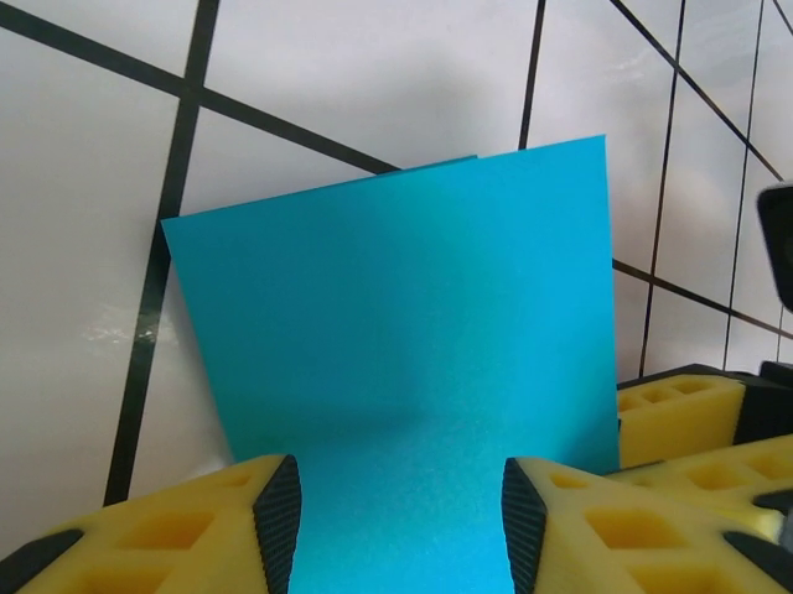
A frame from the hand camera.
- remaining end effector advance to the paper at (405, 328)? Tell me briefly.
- Around 0.019 m forward.
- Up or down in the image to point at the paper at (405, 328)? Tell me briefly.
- Up from the camera's view.
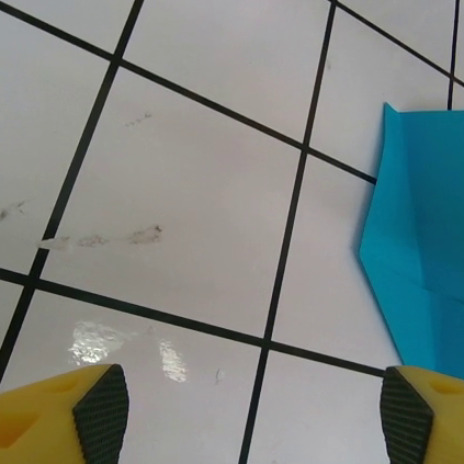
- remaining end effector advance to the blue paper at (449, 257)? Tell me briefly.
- Around 0.140 m forward.
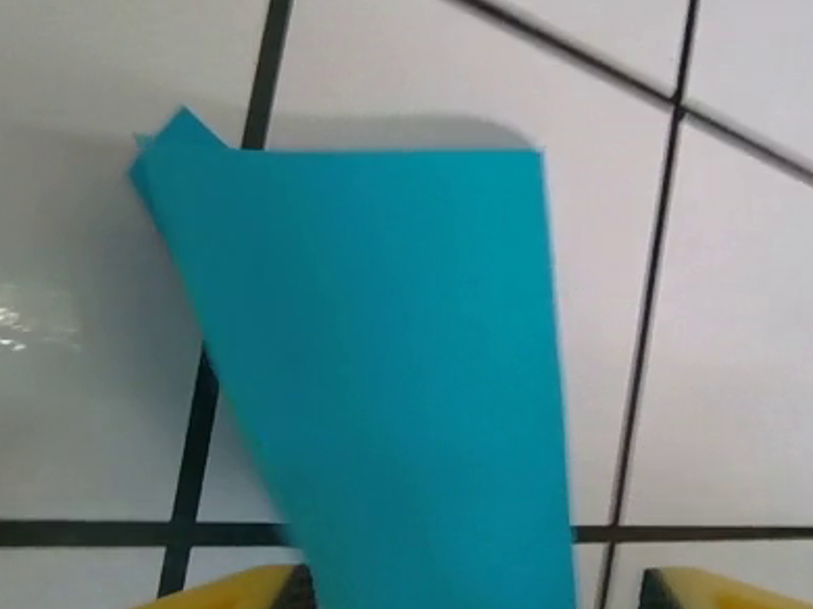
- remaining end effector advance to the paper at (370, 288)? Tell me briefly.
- Around 0.059 m forward.
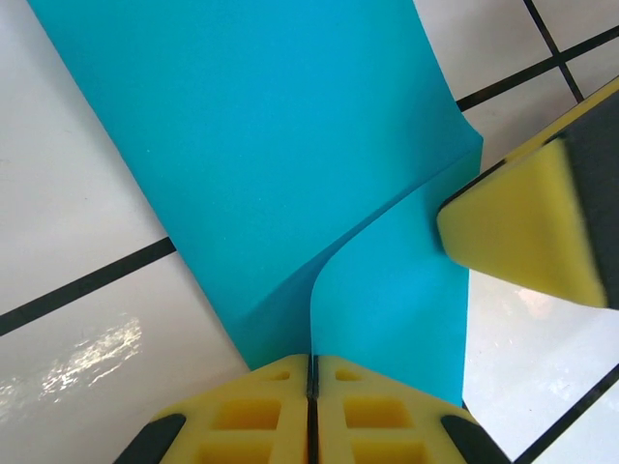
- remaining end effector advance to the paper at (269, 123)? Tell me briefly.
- Around 0.034 m forward.
